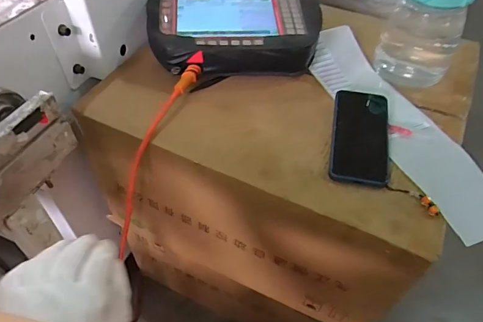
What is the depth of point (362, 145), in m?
0.510
